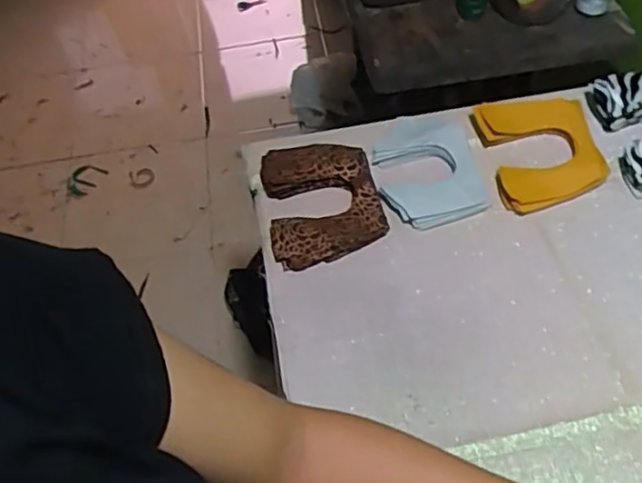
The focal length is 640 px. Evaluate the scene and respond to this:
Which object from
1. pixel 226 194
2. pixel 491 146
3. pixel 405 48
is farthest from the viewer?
pixel 226 194

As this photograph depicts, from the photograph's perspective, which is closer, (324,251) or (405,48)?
(324,251)

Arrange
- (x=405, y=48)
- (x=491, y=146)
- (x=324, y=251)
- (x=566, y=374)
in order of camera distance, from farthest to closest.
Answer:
(x=405, y=48) > (x=491, y=146) > (x=324, y=251) > (x=566, y=374)

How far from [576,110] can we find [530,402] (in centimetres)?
38.6

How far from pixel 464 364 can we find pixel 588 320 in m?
0.14

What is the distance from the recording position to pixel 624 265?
71.4cm

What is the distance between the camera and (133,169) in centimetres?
196.7

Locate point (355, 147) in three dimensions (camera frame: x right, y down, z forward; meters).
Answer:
(0.043, -0.118, 0.812)

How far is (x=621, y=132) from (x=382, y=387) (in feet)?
1.53

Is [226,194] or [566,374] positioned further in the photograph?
[226,194]

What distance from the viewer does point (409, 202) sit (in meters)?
0.76

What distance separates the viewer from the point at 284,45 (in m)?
2.24

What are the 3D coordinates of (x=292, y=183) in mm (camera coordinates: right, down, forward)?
(-35, -71, 791)

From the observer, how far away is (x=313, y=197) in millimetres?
797

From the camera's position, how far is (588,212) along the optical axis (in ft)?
2.47

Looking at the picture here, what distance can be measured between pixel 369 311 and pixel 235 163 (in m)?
1.27

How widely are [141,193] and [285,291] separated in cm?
132.8

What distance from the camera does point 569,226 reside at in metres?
0.75

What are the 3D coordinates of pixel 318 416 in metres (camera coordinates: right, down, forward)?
(-0.001, 0.109, 0.401)

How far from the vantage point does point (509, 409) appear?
62.4 cm

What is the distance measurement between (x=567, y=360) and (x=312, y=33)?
1846mm

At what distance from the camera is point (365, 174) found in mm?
791

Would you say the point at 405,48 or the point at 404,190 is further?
the point at 405,48
